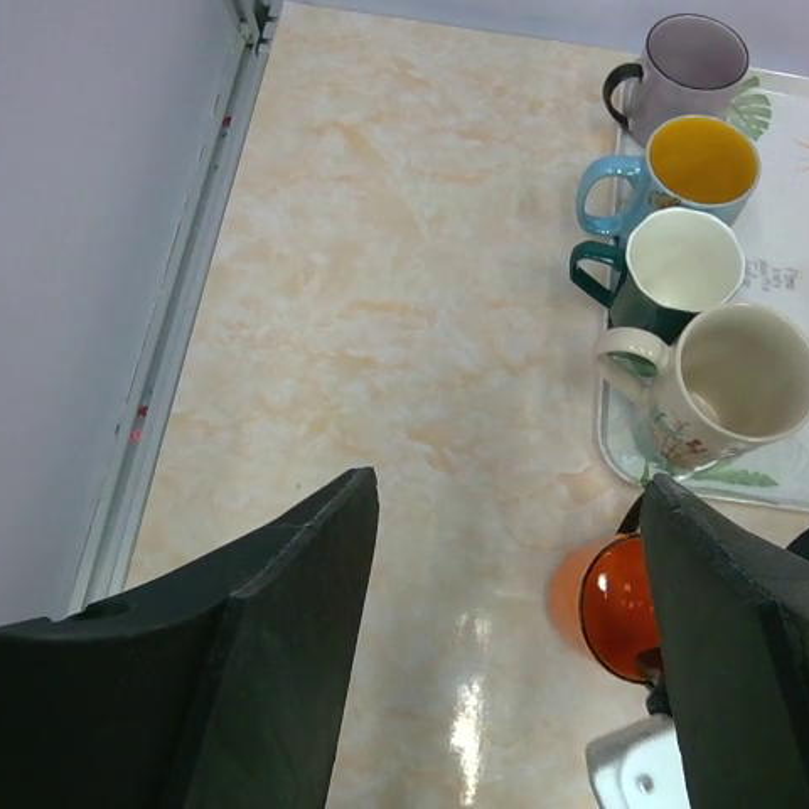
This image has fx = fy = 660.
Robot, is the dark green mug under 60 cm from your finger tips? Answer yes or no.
Yes
